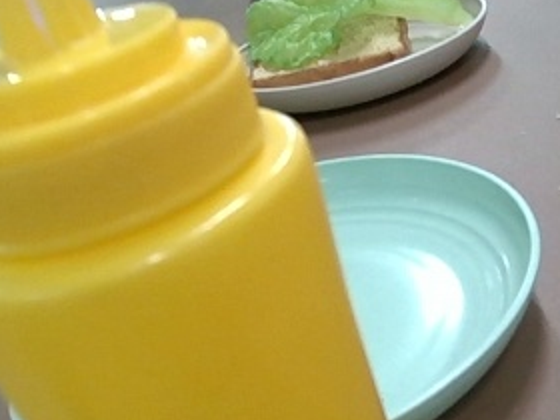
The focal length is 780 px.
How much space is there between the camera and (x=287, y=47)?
0.567 m

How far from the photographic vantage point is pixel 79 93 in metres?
0.079

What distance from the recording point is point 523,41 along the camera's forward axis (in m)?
0.531

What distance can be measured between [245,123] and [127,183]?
1.5 centimetres

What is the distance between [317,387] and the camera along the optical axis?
0.094 metres

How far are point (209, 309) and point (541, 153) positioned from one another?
0.325m

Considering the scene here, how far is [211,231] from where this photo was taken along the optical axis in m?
0.079

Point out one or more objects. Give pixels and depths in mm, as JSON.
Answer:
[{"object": "upright yellow squeeze bottle", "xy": [183, 377], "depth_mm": 84}]

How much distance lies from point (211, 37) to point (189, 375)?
37mm

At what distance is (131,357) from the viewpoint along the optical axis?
82 millimetres

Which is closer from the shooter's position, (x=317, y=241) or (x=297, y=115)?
(x=317, y=241)

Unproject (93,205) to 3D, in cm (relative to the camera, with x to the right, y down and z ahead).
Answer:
(-1.8, 0.0, 7.7)

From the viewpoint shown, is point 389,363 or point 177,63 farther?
point 389,363

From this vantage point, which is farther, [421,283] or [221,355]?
[421,283]

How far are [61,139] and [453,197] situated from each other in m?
0.265

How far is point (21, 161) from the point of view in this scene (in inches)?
3.00

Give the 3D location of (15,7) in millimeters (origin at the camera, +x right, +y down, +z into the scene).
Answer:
(-26, -20, 84)

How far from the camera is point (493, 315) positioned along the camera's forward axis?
0.249 meters
